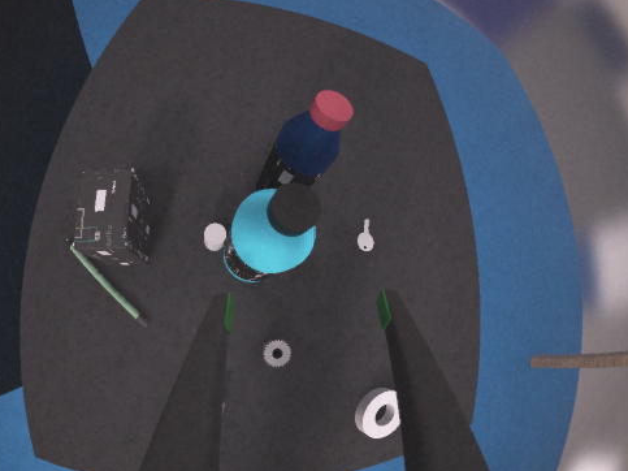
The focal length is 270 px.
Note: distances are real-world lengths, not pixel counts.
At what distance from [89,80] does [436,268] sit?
0.611m

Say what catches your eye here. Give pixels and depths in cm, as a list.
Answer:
- key (364, 238): 35.7 cm
- box (112, 217): 17.1 cm
- gear (278, 355): 27.4 cm
- cap (215, 237): 25.7 cm
- pen (109, 286): 22.2 cm
- bottle (264, 240): 17.2 cm

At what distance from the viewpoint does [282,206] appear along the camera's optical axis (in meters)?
0.152

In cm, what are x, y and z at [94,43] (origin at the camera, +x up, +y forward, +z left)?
(109.1, 88.5, 118.0)

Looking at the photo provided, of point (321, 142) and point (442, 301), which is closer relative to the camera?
point (321, 142)

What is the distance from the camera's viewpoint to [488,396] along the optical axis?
4.316 ft

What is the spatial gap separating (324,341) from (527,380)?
239.6cm

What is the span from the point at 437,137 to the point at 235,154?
0.401 metres

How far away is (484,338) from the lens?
1378mm

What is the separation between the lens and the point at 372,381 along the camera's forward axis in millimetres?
317

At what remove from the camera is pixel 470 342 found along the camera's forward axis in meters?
0.402

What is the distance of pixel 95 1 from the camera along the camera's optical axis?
0.925 metres

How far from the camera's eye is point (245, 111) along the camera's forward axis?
340 millimetres

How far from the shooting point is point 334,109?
7.19 inches

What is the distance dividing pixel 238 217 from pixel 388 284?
24.4 centimetres

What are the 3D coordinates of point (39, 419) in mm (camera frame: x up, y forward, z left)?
(-221, 144, 310)

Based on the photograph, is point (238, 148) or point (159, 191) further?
point (238, 148)

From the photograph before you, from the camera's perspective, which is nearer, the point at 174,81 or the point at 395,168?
the point at 174,81
